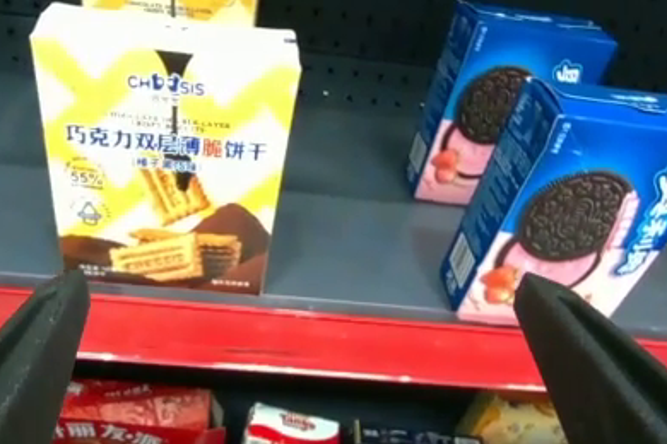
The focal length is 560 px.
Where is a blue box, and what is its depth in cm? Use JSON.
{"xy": [613, 156], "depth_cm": 27.7}
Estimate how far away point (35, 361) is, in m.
0.09
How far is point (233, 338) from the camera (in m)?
0.35
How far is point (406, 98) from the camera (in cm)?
58.9
